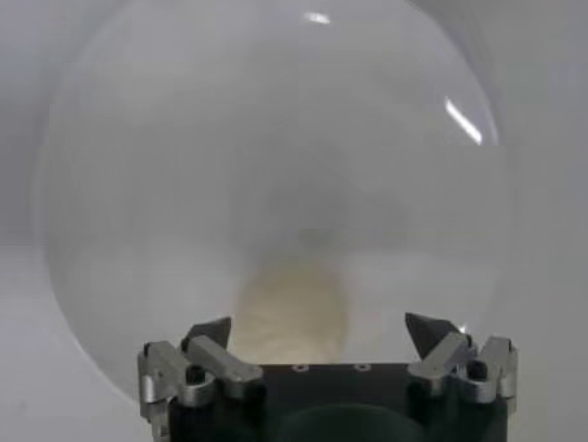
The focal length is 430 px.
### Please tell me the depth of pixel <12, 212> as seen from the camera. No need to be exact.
10 in.

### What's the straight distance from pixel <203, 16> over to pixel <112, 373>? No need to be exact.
9 in.

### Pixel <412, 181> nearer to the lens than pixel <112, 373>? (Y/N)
N.

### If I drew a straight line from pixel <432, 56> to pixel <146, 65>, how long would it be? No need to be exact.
7 in.

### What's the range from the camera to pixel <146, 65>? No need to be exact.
10 in.

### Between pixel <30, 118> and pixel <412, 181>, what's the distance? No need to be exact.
10 in.

